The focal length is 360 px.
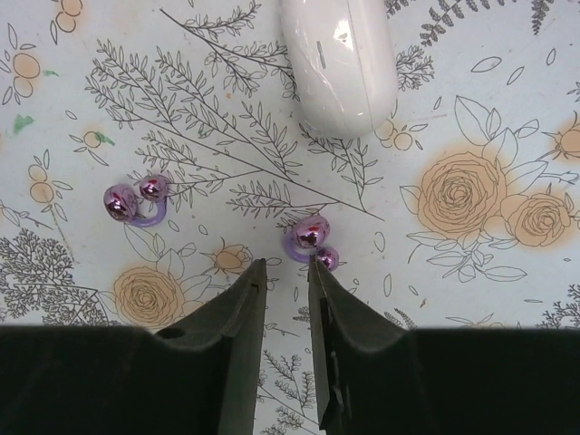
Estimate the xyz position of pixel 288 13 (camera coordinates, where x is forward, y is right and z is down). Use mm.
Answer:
(134, -1, -79)

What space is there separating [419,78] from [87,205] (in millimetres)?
174

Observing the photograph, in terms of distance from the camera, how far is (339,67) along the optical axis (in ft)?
0.438

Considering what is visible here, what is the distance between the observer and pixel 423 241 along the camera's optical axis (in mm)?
177

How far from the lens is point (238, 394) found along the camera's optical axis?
0.266 feet

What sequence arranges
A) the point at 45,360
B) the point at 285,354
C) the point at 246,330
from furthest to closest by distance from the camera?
the point at 285,354 → the point at 246,330 → the point at 45,360

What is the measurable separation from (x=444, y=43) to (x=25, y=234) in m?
0.229

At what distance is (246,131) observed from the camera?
0.167 m

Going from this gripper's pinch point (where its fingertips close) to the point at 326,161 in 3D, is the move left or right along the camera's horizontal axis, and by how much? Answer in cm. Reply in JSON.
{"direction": "right", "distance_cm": 1.9}

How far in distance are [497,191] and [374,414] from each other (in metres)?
0.149

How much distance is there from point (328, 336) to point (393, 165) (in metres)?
0.106

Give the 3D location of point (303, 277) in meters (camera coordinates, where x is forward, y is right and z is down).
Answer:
(0.187, 0.007, 0.030)

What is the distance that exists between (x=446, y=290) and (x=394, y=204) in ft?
0.180

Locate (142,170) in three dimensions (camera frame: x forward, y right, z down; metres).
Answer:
(0.177, -0.073, -0.025)

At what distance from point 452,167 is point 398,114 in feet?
0.117

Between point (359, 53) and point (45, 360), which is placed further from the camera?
point (359, 53)

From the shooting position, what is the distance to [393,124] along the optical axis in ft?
0.531

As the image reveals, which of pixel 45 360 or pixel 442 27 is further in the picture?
pixel 442 27

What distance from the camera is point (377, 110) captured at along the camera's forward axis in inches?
5.45

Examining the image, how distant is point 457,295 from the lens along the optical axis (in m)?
0.184

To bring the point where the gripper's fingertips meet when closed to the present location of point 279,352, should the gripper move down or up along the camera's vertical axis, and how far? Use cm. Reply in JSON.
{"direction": "down", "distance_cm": 5.6}

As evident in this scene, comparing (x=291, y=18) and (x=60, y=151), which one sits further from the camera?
(x=60, y=151)

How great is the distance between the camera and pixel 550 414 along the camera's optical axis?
1.17 inches

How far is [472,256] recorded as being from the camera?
17.7 cm

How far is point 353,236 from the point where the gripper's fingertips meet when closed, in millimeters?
46

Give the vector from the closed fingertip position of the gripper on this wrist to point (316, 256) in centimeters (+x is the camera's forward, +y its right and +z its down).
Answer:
(2.9, 1.5, -0.1)

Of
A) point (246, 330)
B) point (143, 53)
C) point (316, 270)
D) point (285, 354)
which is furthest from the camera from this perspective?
point (285, 354)
